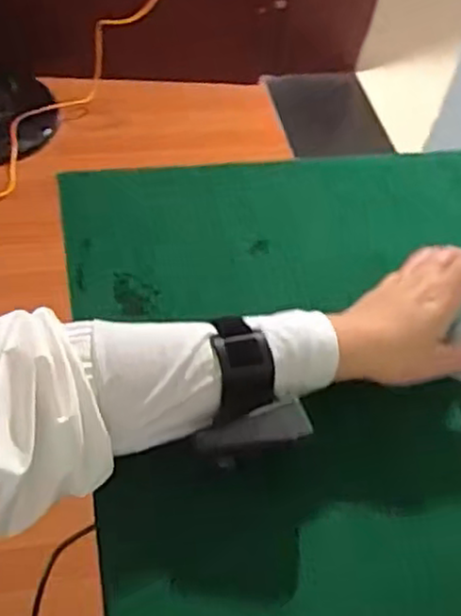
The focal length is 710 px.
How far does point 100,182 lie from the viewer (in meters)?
0.608

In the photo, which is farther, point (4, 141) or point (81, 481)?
point (4, 141)

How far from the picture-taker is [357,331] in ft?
1.582

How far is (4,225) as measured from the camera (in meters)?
1.578

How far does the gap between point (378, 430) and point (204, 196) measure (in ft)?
0.797

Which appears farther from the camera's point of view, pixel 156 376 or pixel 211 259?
pixel 211 259

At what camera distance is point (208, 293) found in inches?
21.59

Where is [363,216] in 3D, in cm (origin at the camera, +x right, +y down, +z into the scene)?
(11.4, -7.8, 60.9)

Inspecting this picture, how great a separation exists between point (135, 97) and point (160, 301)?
53.41 inches

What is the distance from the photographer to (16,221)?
5.192 feet

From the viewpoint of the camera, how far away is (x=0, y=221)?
1.579 metres

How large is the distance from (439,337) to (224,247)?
18.7cm

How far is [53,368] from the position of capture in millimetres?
394

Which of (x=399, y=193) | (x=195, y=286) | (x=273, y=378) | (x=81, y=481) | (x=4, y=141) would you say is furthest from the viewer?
(x=4, y=141)

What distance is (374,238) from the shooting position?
602 millimetres

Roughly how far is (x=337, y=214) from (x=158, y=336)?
0.234 metres

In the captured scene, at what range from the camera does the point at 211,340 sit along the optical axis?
451 millimetres

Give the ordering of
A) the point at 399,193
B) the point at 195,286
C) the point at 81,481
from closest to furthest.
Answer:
the point at 81,481 < the point at 195,286 < the point at 399,193

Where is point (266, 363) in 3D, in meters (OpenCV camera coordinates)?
(0.022, 0.035, 0.445)

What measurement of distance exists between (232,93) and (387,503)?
1600 millimetres

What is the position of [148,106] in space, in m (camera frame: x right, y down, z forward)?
(-0.205, -0.502, 1.759)

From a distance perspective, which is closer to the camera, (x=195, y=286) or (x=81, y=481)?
(x=81, y=481)

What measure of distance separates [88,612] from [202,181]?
375 millimetres
